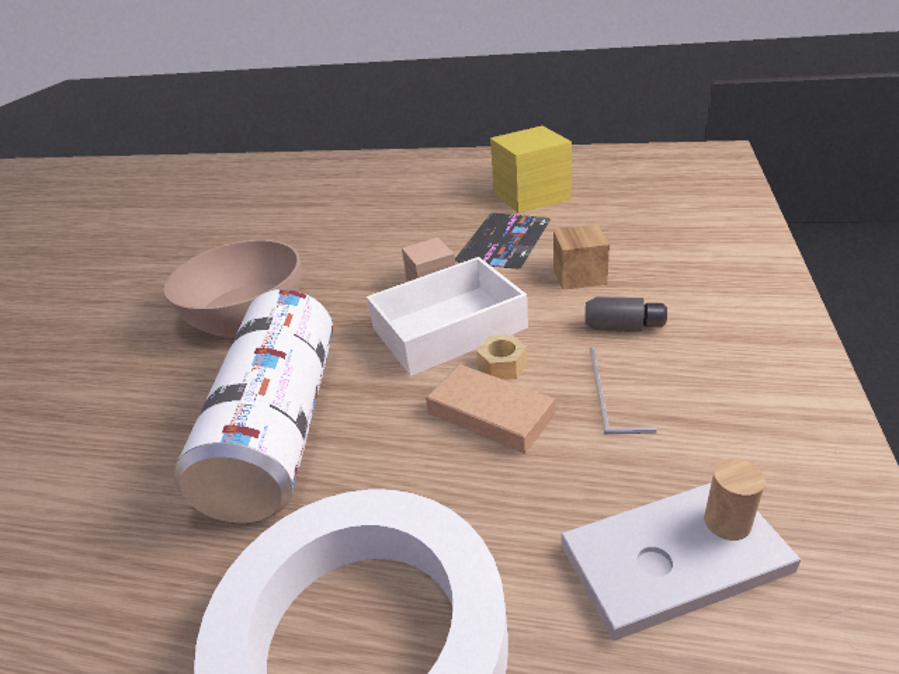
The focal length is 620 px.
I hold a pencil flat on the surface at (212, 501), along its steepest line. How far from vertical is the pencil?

0°

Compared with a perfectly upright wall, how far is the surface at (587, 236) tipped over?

90°

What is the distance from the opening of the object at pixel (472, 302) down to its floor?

0.023 m

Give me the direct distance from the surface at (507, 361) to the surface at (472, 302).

0.084 m

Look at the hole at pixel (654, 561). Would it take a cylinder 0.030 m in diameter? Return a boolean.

false

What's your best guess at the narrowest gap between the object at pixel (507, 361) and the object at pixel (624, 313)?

0.047 m

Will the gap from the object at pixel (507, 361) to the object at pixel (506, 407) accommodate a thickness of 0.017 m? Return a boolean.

false

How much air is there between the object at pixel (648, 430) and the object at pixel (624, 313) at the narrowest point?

0.015 m

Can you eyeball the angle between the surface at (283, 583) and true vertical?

0°

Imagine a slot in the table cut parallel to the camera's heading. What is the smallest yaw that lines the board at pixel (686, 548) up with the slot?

77°

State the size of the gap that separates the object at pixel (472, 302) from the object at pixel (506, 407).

0.021 m

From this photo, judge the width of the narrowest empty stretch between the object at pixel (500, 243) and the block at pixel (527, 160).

0.004 m

